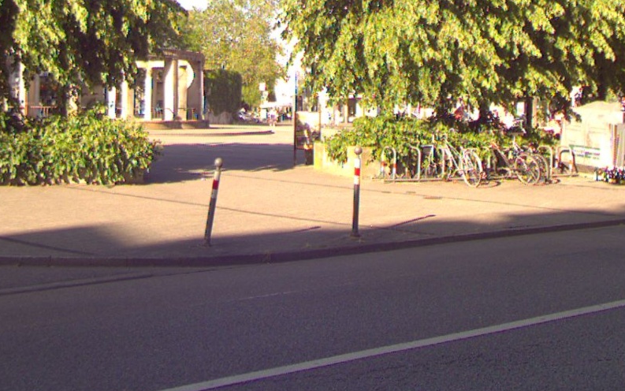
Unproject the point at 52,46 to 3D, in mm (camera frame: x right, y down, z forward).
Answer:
(-4724, -2570, 13553)

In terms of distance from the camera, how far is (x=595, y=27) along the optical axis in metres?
17.8

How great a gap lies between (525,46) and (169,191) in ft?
28.1

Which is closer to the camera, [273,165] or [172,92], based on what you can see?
[273,165]

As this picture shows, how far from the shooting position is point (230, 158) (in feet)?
61.0

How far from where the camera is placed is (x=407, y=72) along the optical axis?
1640 centimetres

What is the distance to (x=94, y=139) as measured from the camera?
13.6 metres

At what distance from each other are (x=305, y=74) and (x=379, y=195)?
531cm

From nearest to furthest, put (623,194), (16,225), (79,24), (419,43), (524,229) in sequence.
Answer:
(16,225)
(524,229)
(79,24)
(623,194)
(419,43)

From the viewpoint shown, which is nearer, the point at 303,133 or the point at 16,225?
the point at 16,225

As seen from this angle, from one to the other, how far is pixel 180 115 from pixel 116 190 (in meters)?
22.7

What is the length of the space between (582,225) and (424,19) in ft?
20.3

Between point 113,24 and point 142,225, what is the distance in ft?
18.7

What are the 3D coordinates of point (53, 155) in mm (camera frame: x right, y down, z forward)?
(-4599, -661, 13501)

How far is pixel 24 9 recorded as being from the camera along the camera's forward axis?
38.7ft

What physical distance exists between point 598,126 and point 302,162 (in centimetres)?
655

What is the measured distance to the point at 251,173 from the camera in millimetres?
15434

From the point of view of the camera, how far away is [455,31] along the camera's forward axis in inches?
584

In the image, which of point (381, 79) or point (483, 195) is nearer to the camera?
point (483, 195)

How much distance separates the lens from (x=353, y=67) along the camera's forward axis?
16486 millimetres

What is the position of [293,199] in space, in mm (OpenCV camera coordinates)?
(-317, 43, 12432)

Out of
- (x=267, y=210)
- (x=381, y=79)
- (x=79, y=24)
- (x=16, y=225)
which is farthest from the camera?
(x=381, y=79)

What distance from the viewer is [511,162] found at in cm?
1646
